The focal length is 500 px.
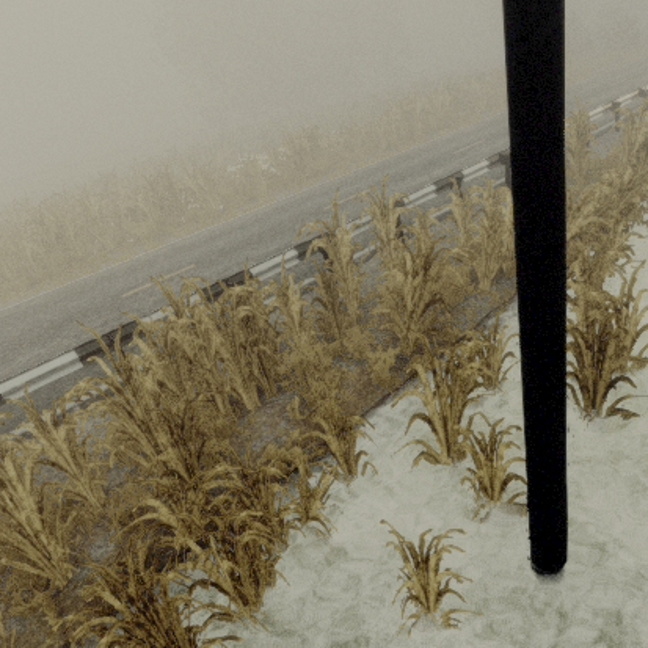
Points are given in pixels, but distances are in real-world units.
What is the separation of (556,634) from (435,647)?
969 millimetres

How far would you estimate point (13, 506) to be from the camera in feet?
14.2

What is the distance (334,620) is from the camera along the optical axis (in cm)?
439

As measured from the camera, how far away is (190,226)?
17661 mm

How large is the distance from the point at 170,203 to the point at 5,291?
246 inches

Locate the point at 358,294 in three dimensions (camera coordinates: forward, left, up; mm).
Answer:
(7797, -567, 454)

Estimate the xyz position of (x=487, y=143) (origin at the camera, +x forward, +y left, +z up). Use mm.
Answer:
(17235, -5744, 6272)

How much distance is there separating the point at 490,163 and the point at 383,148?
11.4 metres

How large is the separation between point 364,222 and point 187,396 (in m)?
5.52

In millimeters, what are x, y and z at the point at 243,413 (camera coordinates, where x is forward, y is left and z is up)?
(6634, 1014, -1175)

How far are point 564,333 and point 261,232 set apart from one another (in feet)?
37.3

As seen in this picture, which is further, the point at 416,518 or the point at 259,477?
the point at 416,518

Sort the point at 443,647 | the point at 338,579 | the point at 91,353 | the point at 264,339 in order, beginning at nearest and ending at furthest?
the point at 443,647, the point at 338,579, the point at 264,339, the point at 91,353

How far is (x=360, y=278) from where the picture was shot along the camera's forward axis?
299 inches

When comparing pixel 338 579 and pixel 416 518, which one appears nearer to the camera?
pixel 338 579

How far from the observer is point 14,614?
4731mm

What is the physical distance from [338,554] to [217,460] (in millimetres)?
1660

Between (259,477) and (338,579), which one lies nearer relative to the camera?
(259,477)

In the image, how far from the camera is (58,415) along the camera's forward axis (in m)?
7.60

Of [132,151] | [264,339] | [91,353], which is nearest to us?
[264,339]
